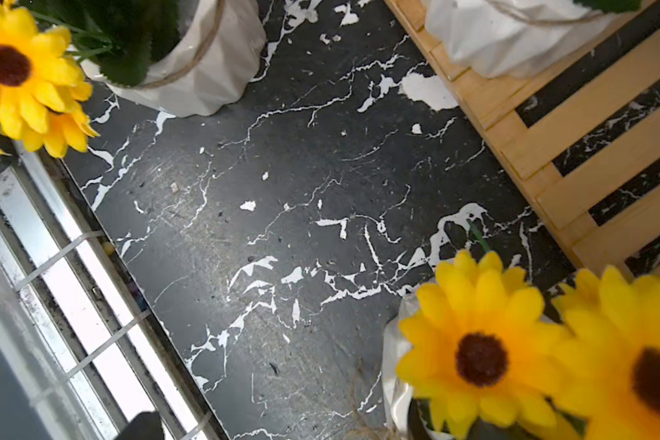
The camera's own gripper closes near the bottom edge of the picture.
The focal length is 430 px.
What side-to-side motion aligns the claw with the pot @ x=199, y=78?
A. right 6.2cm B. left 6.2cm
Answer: B. left 6.2cm
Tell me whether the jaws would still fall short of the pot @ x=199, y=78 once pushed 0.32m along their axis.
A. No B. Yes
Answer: A. No
